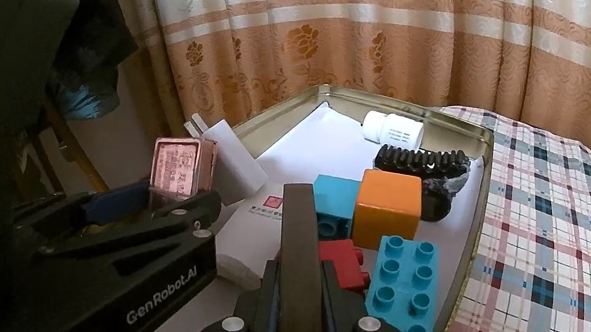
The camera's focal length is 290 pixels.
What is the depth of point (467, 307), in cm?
14.7
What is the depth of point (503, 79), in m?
0.338
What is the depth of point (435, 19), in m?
0.354
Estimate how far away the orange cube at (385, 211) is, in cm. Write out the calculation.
Real size ≈ 3.9 cm
Endpoints: (355, 206), (420, 217)
Size in pixels = √((420 − 355)² + (217 − 206)²) = 66 px
Distance from the camera = focal length × real size / size in pixels = 290 × 3.9 / 66 = 17.1 cm
